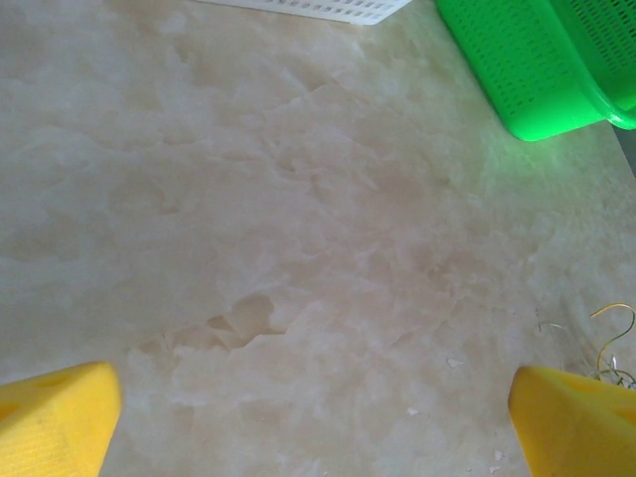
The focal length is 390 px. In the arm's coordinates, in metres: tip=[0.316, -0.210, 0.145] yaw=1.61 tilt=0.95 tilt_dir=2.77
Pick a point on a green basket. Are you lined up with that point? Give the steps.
Green basket: pixel (553, 62)
Spot straight below the gripper: (189, 390)
Error right in the image ≈ 0.254 m
Error up in the image ≈ 0.268 m
Image right, in the arm's axes = (cos(yaw), sin(yaw)) = (cos(1.61), sin(1.61)) = (-0.039, 0.999)
Image up, in the arm's axes = (-sin(yaw), cos(yaw)) = (-0.999, -0.039)
Move = error right * image right + error up * image up = 0.254 * (-0.039, 0.999) + 0.268 * (-0.999, -0.039) = (-0.278, 0.243) m
New position = tip + move = (0.316, -0.210) + (-0.278, 0.243) = (0.038, 0.033) m
Distance to move = sqrt((-0.278)^2 + 0.243^2) = 0.369 m
Lined up (within 0.02 m)? 0.369 >= 0.02, so no
